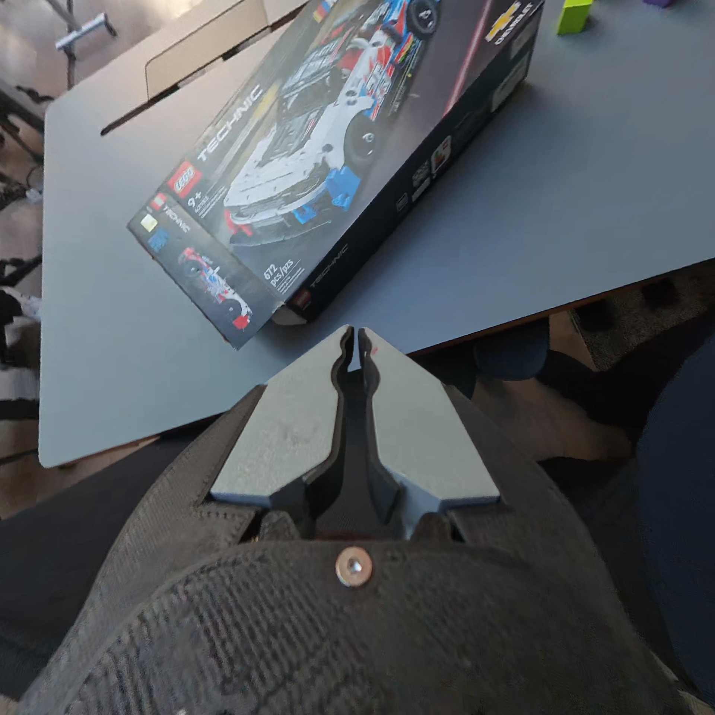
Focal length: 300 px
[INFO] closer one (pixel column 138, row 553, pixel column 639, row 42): Pixel column 138, row 553
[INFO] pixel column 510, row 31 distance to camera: 28.8 cm
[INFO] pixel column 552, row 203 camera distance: 32.0 cm
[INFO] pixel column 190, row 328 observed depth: 42.8 cm
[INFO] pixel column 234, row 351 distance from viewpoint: 40.1 cm
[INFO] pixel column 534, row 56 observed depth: 35.5 cm
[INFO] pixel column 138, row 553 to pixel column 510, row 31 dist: 46.0 cm
